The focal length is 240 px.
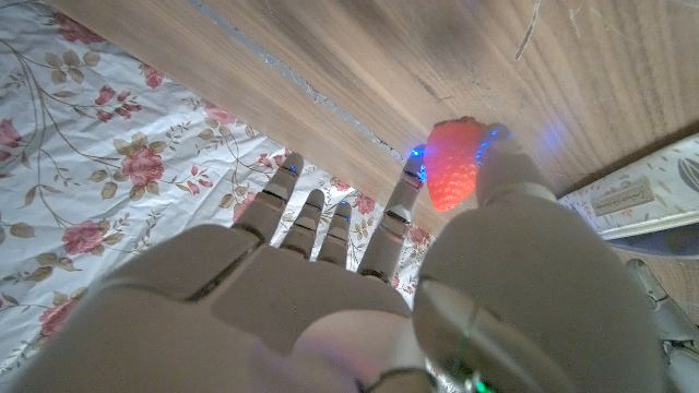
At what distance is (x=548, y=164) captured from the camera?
0.236 metres

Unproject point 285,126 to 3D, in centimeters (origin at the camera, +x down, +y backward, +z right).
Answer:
(-12.2, -40.8, -11.4)

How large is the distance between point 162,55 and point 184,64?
0.030 meters

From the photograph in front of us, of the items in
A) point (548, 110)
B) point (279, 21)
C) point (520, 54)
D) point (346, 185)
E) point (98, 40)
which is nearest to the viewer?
point (520, 54)

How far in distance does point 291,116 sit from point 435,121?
8.66 inches

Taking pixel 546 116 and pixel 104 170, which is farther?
pixel 104 170

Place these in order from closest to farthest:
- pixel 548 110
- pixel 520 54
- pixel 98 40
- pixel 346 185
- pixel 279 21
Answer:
pixel 520 54
pixel 548 110
pixel 279 21
pixel 98 40
pixel 346 185

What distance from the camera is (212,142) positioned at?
0.457 metres

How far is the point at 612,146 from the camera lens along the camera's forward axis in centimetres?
18.8

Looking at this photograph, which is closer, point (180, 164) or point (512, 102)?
point (512, 102)

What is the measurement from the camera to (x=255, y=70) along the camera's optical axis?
0.942 feet

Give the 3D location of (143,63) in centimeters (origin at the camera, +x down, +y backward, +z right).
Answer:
(-21.5, -40.2, -34.5)

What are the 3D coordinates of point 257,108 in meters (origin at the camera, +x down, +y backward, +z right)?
(-0.142, -0.389, -0.153)

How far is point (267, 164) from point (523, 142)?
1.448ft

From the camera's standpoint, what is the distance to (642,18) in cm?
11.4

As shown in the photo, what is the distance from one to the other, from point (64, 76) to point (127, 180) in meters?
0.154

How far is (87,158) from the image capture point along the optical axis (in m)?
0.376

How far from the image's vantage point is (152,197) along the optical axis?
41.5 cm

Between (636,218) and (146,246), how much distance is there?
0.612m

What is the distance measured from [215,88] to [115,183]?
0.218 metres

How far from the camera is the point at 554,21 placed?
0.420 feet

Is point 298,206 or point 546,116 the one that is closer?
point 546,116

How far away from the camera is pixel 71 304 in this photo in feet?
1.225
